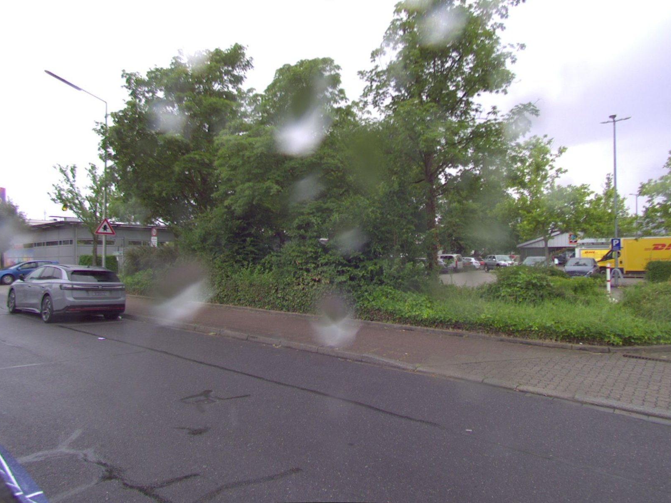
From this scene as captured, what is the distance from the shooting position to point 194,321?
10919 millimetres

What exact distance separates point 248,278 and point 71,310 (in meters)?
4.62

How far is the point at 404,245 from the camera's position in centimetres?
1097

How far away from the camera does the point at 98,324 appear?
433 inches

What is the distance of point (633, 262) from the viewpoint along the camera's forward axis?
98.8ft

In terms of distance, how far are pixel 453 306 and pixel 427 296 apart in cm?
80

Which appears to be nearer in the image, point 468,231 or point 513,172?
point 513,172

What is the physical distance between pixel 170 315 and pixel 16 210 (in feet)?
112

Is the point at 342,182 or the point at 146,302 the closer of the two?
the point at 342,182

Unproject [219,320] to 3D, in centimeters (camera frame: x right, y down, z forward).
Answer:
(-302, 175, 1091)

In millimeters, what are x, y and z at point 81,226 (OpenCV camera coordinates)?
(-24708, -2398, 40509)

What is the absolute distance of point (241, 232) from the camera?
45.7 ft

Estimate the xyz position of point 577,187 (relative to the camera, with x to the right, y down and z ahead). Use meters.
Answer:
(14.14, -3.66, 24.60)

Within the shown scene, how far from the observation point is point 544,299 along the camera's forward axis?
8.82 meters

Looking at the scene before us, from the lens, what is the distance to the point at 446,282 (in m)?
11.6

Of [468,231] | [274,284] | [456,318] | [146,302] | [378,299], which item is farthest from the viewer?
[468,231]

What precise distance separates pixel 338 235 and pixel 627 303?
7192 mm

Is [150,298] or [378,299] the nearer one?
[378,299]

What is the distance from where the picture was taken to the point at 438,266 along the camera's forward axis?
10.5 meters

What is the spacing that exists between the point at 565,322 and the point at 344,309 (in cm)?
475

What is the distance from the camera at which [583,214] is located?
23505 millimetres

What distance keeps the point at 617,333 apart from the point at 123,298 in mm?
11525

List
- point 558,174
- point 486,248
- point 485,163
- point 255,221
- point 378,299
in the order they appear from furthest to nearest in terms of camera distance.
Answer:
point 486,248 → point 558,174 → point 255,221 → point 485,163 → point 378,299
